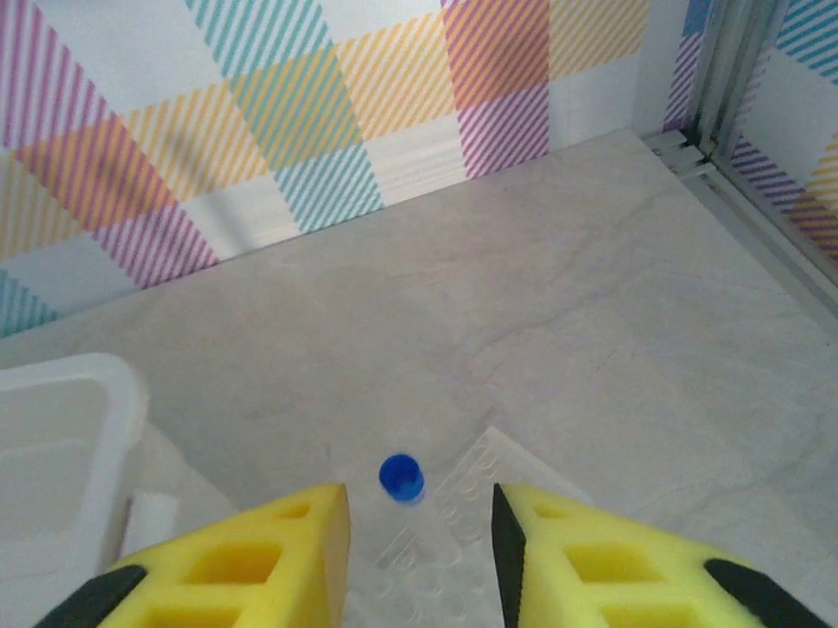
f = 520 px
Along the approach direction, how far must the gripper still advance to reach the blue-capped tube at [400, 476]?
It's 0.080m.

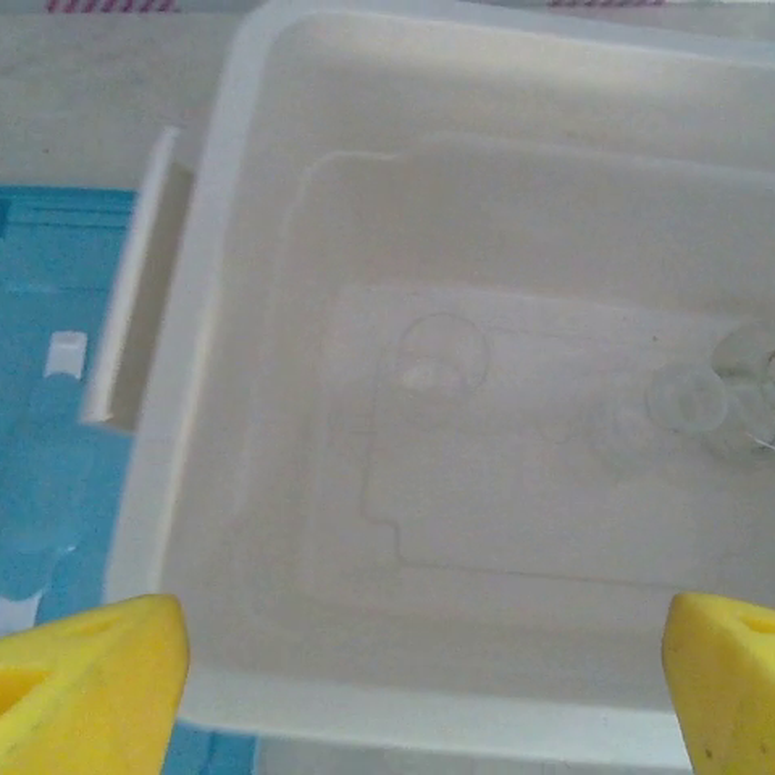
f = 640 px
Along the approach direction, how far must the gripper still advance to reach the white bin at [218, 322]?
It's 0.111m.

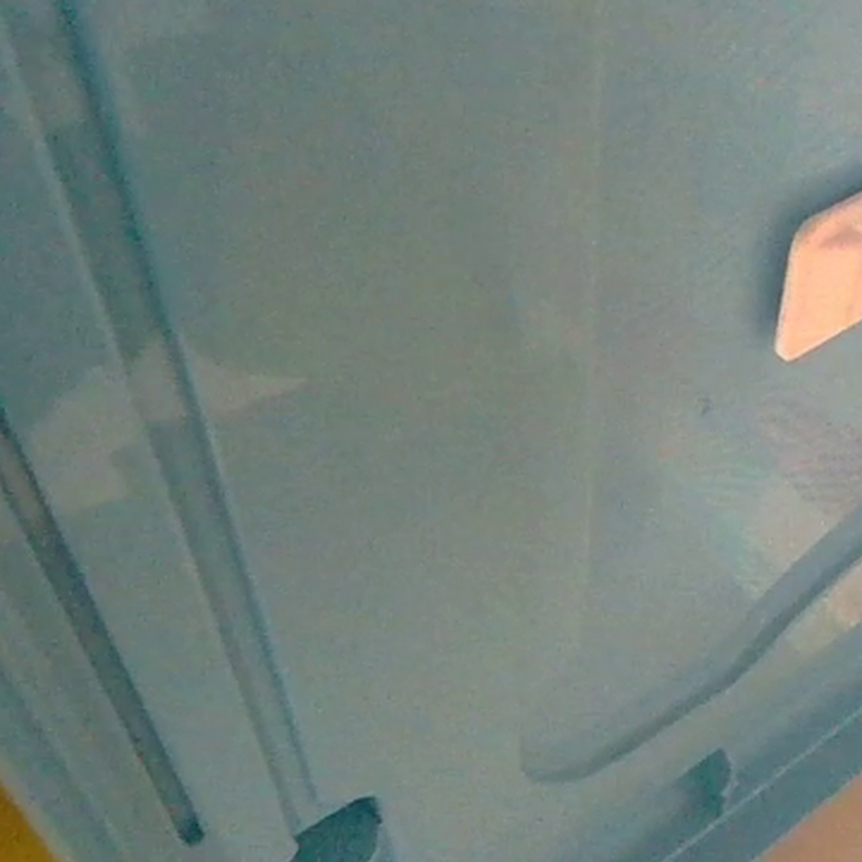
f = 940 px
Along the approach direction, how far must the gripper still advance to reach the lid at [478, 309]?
It's 0.011m.

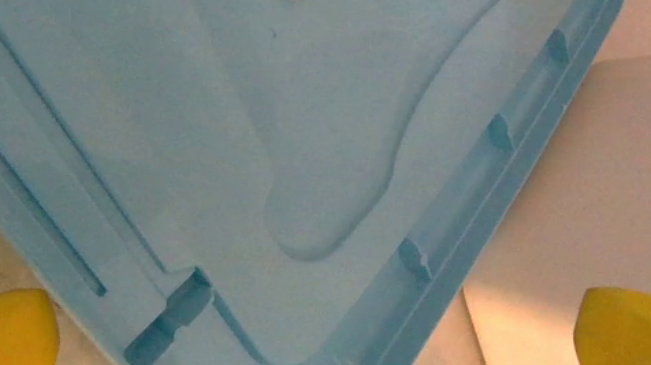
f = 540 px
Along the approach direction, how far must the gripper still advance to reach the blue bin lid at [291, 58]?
It's 0.070m.

